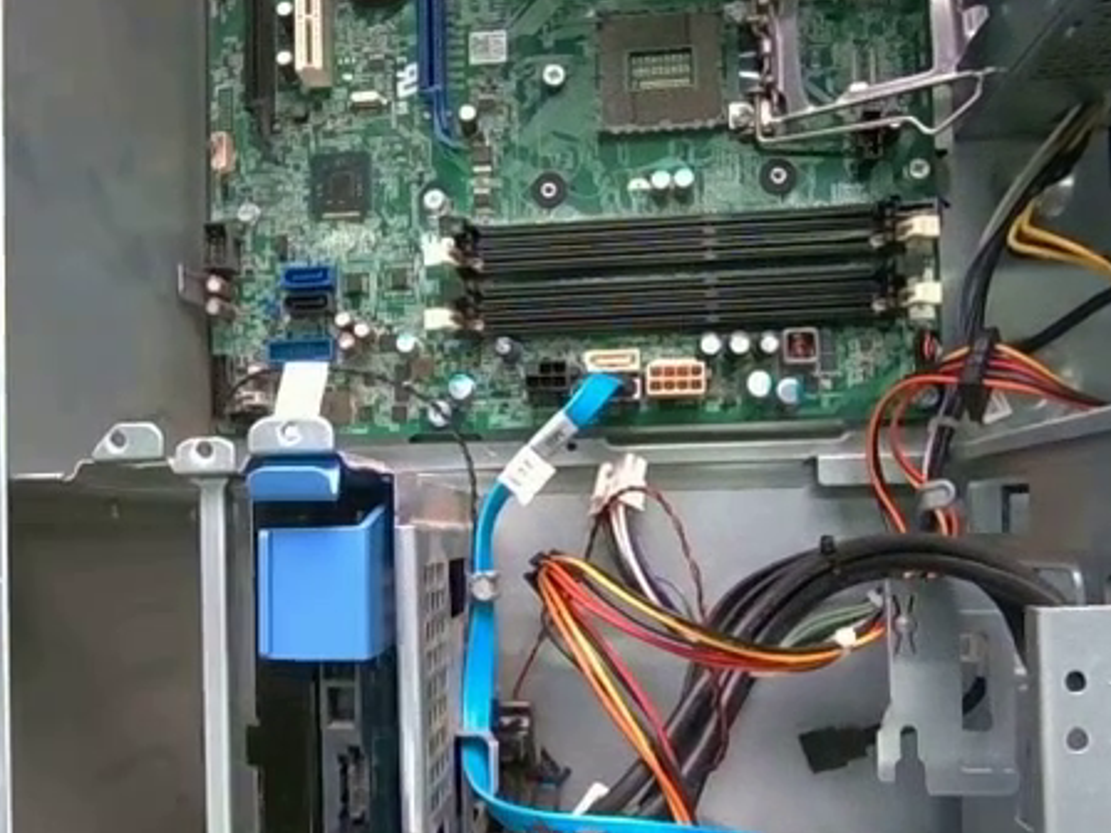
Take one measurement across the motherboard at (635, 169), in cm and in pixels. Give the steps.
Actual span ≈ 24.3 cm
Endpoints: (212, 169), (936, 169)
Span in the image = 936 - 212 = 724 px
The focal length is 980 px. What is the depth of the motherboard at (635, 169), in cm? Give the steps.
Depth = focal length * actual span / span in the image = 980 * 24.3 / 724 = 32.9 cm
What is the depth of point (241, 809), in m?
0.20
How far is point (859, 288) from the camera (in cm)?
31.4
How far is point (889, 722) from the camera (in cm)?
27.3
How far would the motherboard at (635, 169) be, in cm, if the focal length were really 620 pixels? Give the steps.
Depth = focal length * actual span / span in the image = 620 * 24.3 / 724 = 20.8 cm
